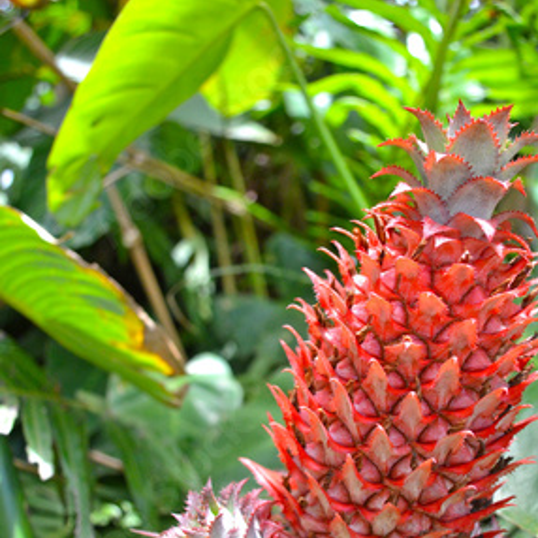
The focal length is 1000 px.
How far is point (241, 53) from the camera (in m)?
0.667
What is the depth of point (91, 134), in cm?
51.9
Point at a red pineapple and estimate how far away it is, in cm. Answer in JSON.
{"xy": [411, 394], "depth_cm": 34.4}
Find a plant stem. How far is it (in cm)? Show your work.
Location: (316, 115)
Edge pixels: (264, 2), (363, 211)
Span in the image = sqrt((363 - 264)^2 + (211 - 2)^2) = 231 px
Actual span ≈ 13.4 cm
Depth = focal length * actual span / span in the image = 1000 * 13.4 / 231 = 58.0 cm
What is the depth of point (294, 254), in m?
0.778
